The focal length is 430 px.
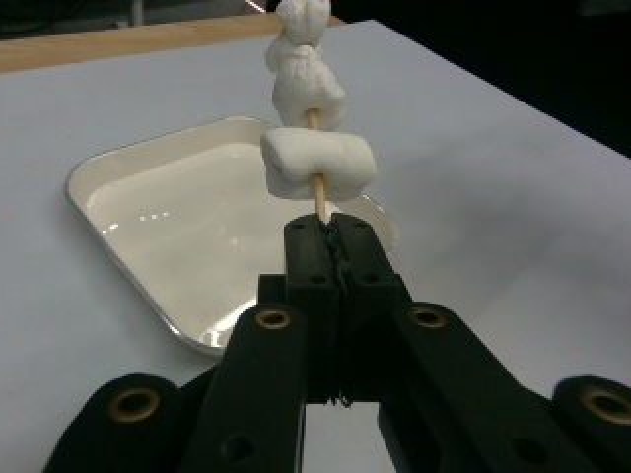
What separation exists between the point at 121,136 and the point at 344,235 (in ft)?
0.813

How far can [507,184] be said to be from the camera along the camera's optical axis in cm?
36.7

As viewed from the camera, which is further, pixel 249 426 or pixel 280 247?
pixel 280 247

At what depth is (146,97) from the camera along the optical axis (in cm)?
32.7

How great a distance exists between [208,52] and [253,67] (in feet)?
0.154

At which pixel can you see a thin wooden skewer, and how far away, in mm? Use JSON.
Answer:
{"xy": [320, 194], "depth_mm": 99}

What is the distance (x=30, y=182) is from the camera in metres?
0.238

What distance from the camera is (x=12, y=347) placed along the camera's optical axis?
173 millimetres

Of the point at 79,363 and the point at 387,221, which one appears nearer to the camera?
the point at 79,363

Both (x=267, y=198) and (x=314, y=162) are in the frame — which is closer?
(x=314, y=162)

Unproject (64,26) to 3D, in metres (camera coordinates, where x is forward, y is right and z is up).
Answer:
(1.602, -0.988, 0.826)

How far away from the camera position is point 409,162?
352 mm

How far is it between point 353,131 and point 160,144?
0.167 m

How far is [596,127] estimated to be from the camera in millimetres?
805

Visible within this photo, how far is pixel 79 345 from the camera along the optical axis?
0.181m

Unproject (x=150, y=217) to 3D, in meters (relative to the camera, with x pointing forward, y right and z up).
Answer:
(0.241, -0.095, 0.011)

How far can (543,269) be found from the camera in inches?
11.82

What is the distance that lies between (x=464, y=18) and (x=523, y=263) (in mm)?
788
